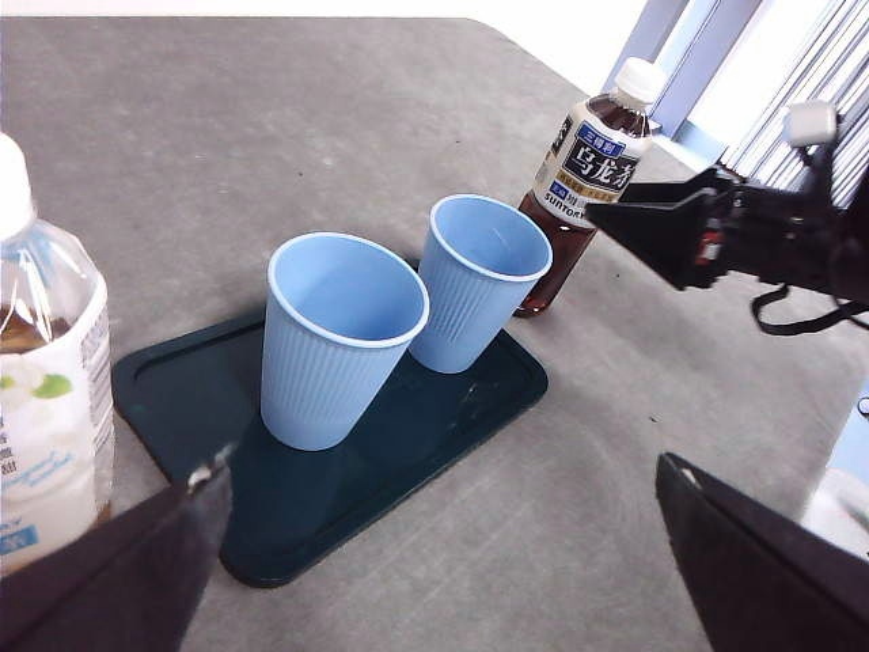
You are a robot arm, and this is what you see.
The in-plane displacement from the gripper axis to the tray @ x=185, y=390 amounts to 157 mm left and 95 mm down.
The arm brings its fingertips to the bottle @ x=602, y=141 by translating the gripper 106 mm right, 42 mm up and 332 mm forward.
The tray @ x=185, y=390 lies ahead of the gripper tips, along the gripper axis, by 230 mm.
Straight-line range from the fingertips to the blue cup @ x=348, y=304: 262 mm.
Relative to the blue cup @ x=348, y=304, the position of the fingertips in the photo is lower.
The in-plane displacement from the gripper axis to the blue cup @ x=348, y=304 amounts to 60 mm left and 48 mm down.
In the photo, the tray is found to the left of the gripper.
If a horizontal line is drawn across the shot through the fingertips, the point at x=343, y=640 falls below it.
